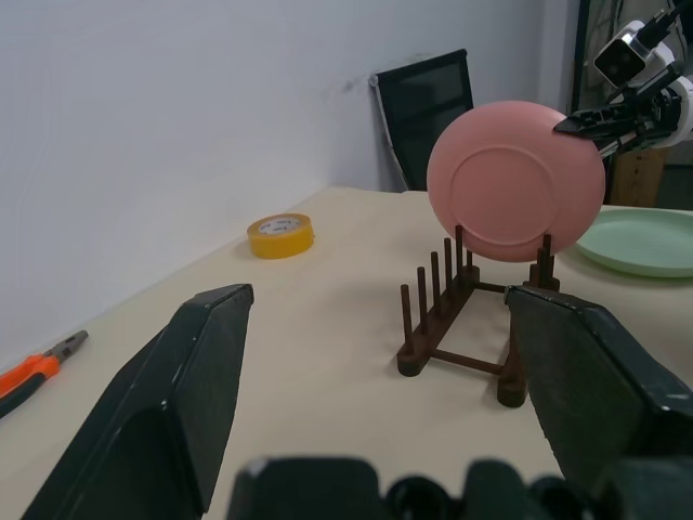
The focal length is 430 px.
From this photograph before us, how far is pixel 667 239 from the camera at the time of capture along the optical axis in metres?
0.547

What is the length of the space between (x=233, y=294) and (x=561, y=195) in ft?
1.202

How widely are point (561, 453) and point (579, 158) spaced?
1.157ft

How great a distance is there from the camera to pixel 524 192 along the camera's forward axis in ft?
1.304

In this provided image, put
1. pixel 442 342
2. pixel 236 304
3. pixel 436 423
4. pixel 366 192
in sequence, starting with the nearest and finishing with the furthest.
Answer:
1. pixel 236 304
2. pixel 436 423
3. pixel 442 342
4. pixel 366 192

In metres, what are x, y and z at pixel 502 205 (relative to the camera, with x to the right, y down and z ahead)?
(0.151, -0.054, 0.415)

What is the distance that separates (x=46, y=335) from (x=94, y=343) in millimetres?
68

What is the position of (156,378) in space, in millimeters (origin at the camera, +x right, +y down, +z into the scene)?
(-28, 17, 62)

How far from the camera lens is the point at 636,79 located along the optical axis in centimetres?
38.0

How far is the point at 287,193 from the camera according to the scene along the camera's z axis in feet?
2.673

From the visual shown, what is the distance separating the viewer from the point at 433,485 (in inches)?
2.21

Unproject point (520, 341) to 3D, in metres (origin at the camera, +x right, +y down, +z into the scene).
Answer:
(0.041, 0.019, 0.100)

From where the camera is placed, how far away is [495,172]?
1.328 feet

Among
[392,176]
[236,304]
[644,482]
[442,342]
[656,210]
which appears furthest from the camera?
[392,176]

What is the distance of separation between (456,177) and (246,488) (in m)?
0.415

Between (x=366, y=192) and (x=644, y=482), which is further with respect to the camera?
(x=366, y=192)

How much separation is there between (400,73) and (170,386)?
1.087 meters

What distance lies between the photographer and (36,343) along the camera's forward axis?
495 mm

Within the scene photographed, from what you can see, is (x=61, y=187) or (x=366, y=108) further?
(x=366, y=108)

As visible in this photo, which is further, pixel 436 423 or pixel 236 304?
pixel 436 423

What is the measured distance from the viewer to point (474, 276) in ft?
1.633

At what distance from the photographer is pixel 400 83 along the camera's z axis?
3.388ft

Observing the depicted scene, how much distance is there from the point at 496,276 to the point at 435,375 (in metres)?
0.185
